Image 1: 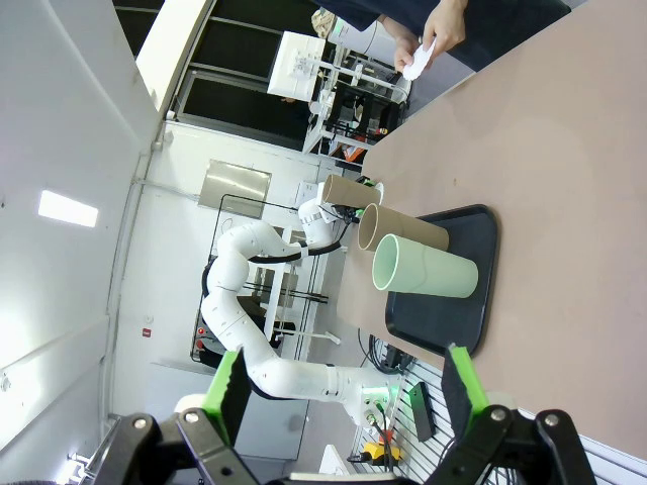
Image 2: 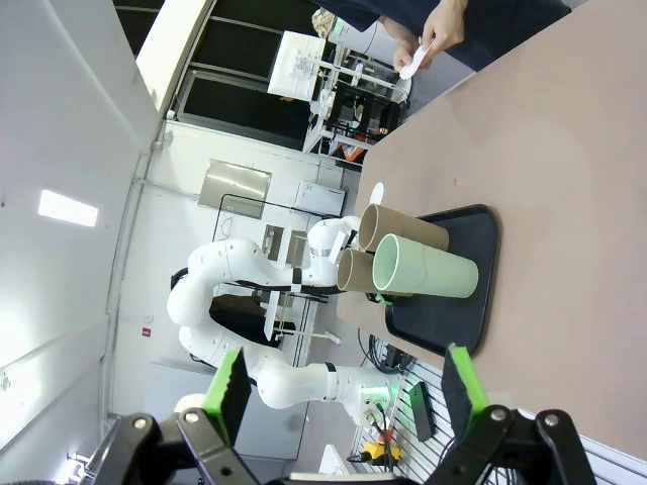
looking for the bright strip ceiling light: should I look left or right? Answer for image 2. left
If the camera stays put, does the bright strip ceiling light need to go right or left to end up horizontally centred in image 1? right
